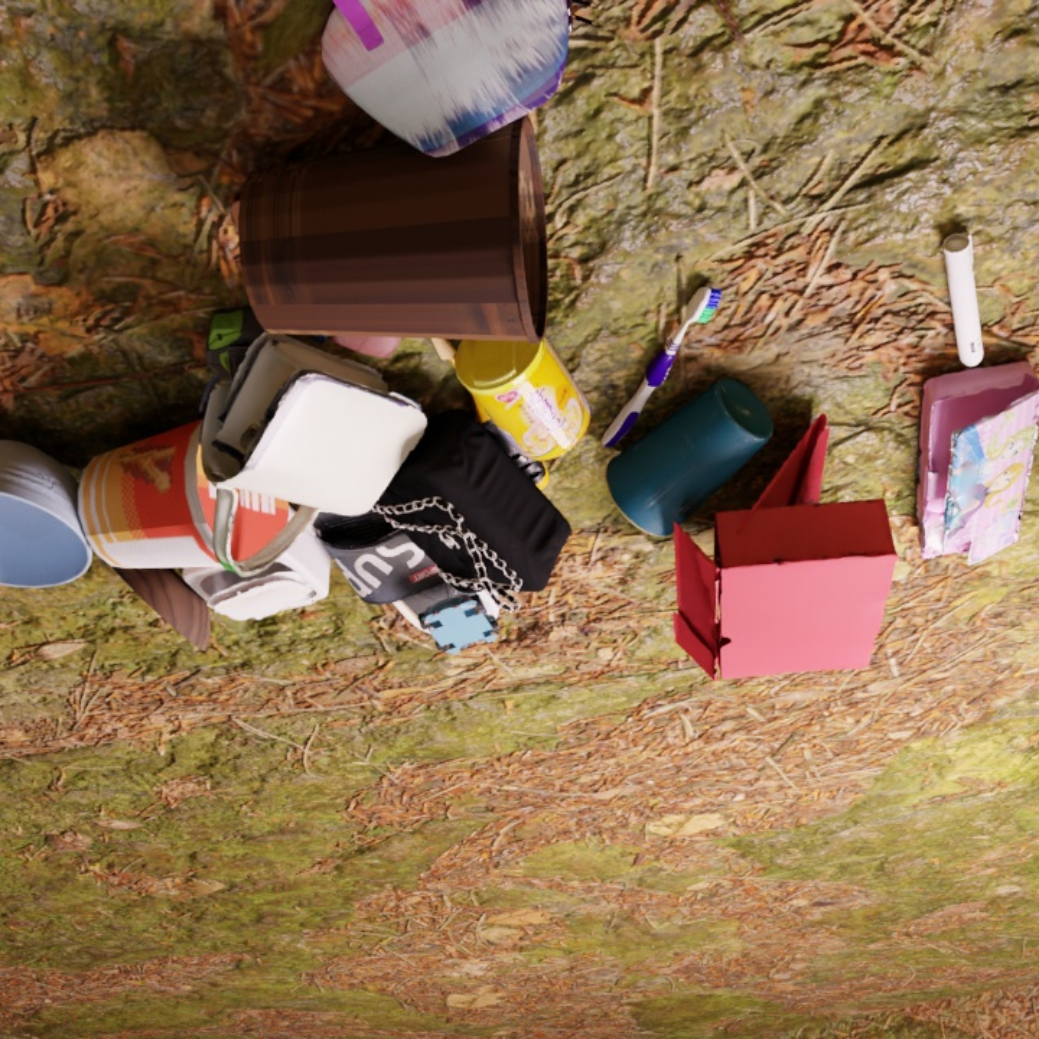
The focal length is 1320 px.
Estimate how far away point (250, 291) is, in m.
0.885
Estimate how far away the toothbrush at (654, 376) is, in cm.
98.8
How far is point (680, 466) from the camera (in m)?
0.990
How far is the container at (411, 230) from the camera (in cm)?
80.2
